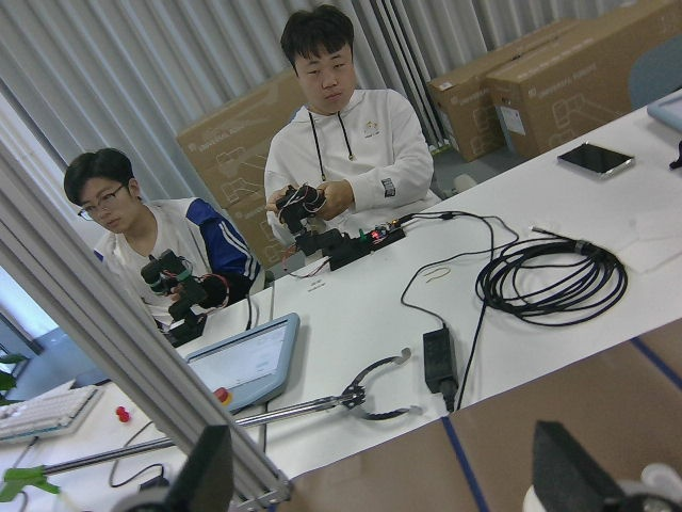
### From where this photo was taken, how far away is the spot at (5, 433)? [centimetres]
120.9 centimetres

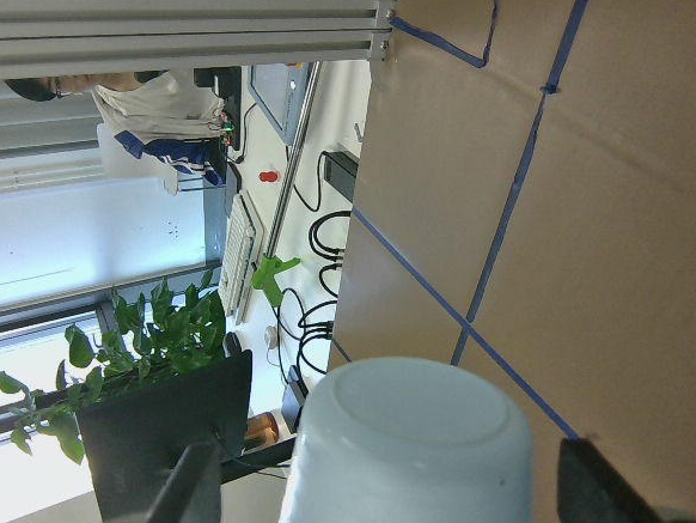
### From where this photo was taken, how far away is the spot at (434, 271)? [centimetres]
60.6 centimetres

